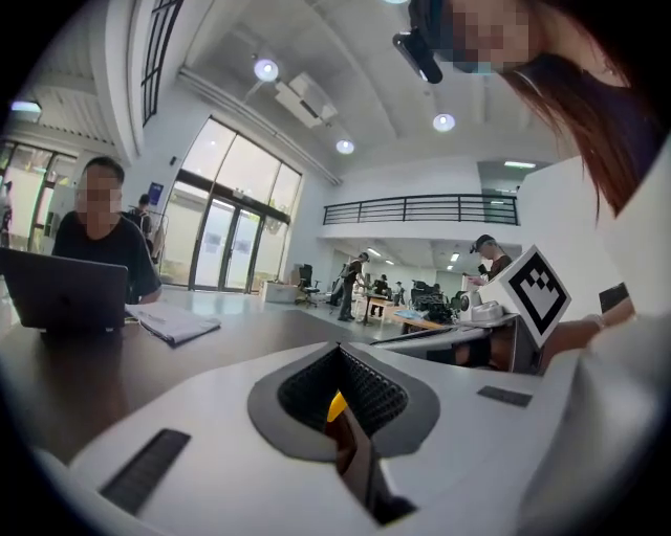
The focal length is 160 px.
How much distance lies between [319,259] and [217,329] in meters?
5.05

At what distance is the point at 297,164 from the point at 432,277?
6263 mm

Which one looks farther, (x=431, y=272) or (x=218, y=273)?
(x=431, y=272)

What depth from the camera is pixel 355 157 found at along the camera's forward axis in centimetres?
507.1

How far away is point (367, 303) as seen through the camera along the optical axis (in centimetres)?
336.6

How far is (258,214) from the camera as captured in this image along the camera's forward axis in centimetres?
394.9

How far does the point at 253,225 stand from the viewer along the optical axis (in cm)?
390.5

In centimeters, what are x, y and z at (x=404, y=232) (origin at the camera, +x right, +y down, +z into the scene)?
(171.9, -85.5, 382.7)

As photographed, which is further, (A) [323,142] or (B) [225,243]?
(A) [323,142]

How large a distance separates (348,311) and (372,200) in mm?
3290

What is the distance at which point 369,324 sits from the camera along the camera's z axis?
10.814 feet

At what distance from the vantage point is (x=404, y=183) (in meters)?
4.03

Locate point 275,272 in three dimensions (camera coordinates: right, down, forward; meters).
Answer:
(-1.818, 0.192, 4.493)

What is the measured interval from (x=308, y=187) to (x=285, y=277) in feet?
9.70

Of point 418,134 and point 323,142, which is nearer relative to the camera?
point 418,134

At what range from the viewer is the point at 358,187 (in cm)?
491.1

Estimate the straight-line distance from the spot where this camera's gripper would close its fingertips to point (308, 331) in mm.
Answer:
565

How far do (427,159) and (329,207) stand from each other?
137.45 inches

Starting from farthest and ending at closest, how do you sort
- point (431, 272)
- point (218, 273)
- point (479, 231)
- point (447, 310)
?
point (431, 272)
point (218, 273)
point (479, 231)
point (447, 310)

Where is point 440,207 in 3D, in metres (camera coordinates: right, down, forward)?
(2.586, -1.460, 3.404)

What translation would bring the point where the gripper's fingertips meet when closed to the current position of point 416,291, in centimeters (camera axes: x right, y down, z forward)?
(111.8, 30.5, 197.3)

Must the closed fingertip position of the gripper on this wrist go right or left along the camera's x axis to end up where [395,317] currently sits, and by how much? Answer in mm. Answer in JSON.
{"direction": "right", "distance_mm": 473}

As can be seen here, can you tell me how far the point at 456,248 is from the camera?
3.68 metres

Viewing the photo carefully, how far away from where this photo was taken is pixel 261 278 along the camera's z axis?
164.60 inches

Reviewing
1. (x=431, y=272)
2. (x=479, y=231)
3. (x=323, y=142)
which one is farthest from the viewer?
(x=431, y=272)

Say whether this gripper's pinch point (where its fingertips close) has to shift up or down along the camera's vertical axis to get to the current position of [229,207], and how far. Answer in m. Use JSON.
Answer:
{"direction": "up", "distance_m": 1.492}

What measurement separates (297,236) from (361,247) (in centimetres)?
241.9
